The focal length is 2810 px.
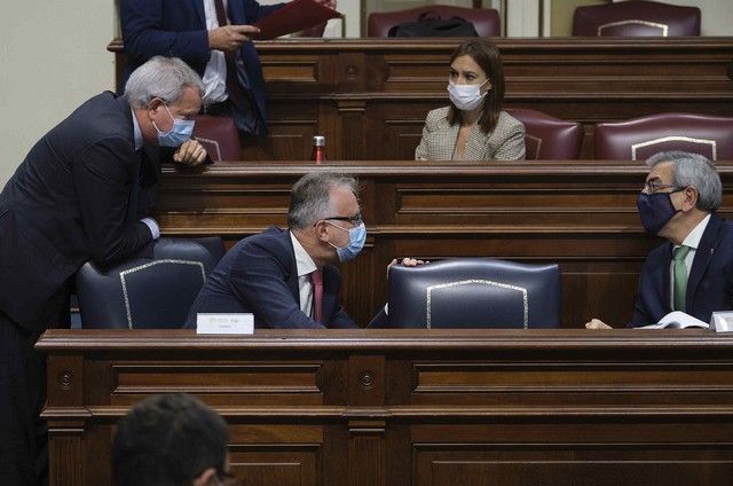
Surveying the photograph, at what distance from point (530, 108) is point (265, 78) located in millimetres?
962

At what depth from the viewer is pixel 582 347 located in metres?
5.63

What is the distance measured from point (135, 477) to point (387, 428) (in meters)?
2.26

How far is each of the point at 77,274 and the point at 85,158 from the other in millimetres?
276

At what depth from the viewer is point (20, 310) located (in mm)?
6719

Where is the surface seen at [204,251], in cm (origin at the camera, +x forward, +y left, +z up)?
(676, 39, -2)

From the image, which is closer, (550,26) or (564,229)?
(564,229)

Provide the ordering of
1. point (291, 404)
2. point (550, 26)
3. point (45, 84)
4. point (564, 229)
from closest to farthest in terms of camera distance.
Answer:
point (291, 404) < point (564, 229) < point (45, 84) < point (550, 26)

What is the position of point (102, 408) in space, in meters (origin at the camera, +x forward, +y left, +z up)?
(5.58, 0.52, -0.33)

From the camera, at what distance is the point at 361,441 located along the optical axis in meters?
5.60

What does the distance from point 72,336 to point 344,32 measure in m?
8.91

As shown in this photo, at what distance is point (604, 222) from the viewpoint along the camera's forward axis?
7.77m

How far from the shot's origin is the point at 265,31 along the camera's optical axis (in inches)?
352

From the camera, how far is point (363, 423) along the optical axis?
559cm

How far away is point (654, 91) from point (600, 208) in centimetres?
239

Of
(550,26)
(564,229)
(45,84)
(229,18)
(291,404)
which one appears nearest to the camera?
(291,404)

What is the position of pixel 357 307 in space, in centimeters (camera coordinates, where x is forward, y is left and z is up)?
(768, 2, -18)

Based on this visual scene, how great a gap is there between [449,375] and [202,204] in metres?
2.08

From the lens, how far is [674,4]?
14125mm

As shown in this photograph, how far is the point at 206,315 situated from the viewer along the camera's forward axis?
566 centimetres

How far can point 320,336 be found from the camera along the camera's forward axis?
18.5 feet

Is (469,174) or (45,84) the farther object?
(45,84)

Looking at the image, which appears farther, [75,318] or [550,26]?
[550,26]
